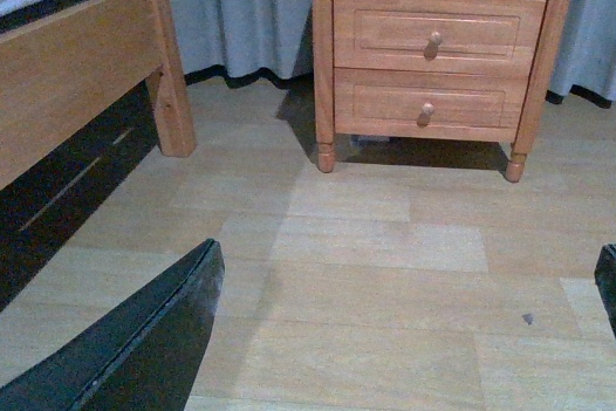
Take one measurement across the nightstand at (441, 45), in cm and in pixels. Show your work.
Actual span: about 43.2 cm
Edges: (314, 39), (555, 52)
Span in the image = sqrt((555 - 314)^2 + (52 - 39)^2) = 241 px
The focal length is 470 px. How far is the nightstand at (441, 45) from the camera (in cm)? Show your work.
Distance from the camera = focal length * actual span / span in the image = 470 * 43.2 / 241 = 84.2 cm
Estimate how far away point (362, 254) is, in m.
0.821
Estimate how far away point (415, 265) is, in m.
0.803
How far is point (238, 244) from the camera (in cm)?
83.3
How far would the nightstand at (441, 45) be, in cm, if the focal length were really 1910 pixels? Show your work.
Distance from the camera = focal length * actual span / span in the image = 1910 * 43.2 / 241 = 342.4 cm
